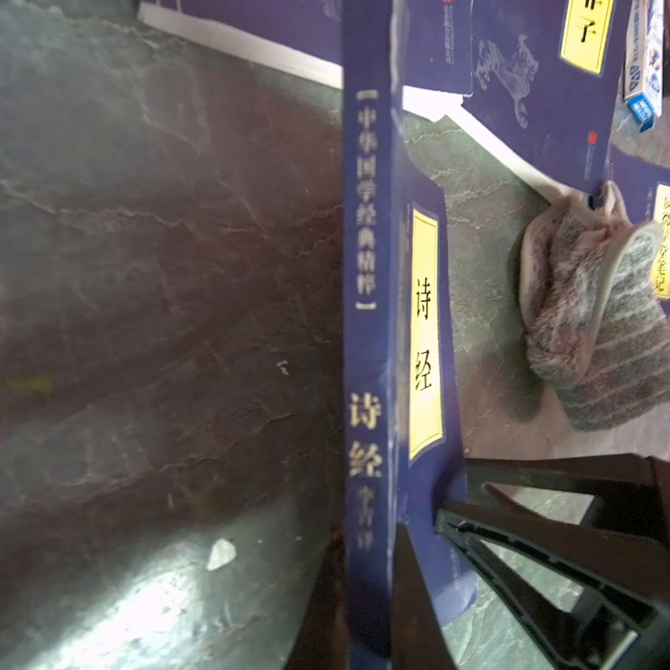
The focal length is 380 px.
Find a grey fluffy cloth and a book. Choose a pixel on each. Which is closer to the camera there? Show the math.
Grey fluffy cloth: pixel (596, 324), depth: about 21.7 cm
Book: pixel (283, 33), depth: about 12.8 cm
Depths: 12.8 < 21.7
Closer to the camera: book
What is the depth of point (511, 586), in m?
0.157
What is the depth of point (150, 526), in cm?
10.9
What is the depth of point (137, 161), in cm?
11.0
